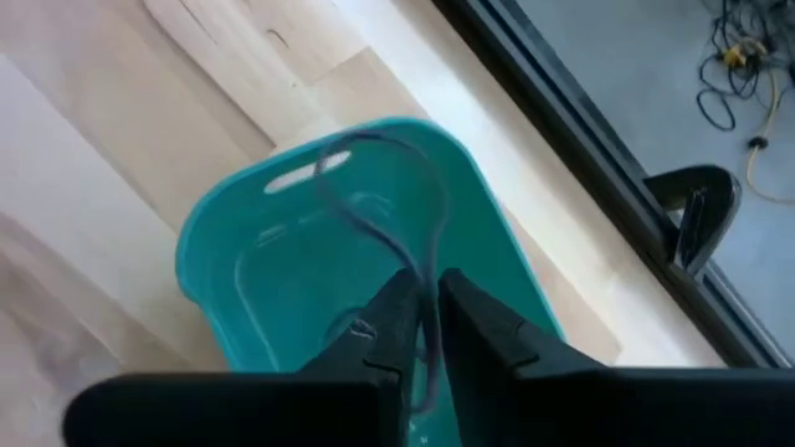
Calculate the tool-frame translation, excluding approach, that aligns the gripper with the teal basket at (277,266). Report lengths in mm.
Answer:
61 mm to the left, then 23 mm down.
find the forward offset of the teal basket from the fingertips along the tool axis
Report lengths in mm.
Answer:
59 mm.
